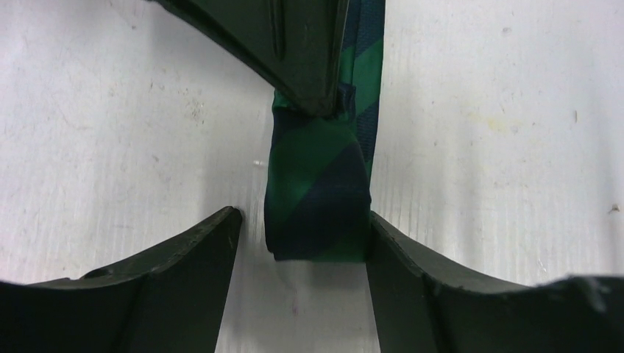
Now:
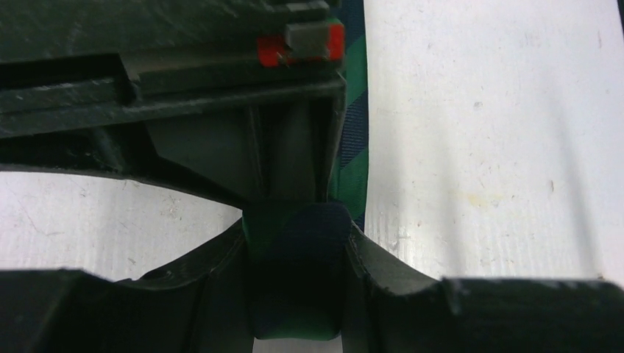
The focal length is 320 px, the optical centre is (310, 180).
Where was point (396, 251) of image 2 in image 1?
[411, 167]
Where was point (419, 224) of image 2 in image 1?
[435, 144]
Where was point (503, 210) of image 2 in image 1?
[522, 137]
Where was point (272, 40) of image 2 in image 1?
moved
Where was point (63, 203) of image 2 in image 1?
[93, 100]
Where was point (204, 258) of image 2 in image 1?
on the gripper
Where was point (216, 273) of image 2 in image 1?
on the gripper
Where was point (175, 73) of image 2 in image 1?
moved
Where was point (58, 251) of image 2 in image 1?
[87, 145]
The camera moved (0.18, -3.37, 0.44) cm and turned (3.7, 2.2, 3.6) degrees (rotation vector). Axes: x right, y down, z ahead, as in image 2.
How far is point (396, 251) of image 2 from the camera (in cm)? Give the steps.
Match in image 1: (411, 167)
Lens distortion: small
With the camera's turn undone = (411, 167) rotated by (-3.7, -2.2, -3.6) degrees = (397, 182)
Disparity in y = 182 - 251 = -69 px
Pixels from centre = 182 - 180 = 2 px
Depth = (focal length * move down - pixels from centre * move ahead) / disparity = (320 * (-3.37) - 2 * 0.44) / (-69) = (-1078.4 - 0.88) / (-69) = -1079.28 / (-69) = 15.6 cm
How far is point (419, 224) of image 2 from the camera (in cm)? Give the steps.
Match in image 1: (435, 144)
Lens distortion: small
With the camera's turn undone = (435, 144) rotated by (-3.7, -2.2, -3.6) degrees = (419, 158)
Disparity in y = 158 - 224 = -66 px
Pixels from centre = 158 - 180 = -22 px
Depth = (focal length * move down - pixels from centre * move ahead) / disparity = (320 * (-3.37) - (-22) * 0.44) / (-66) = (-1078.4 - (-9.68)) / (-66) = -1068.72 / (-66) = 16.2 cm
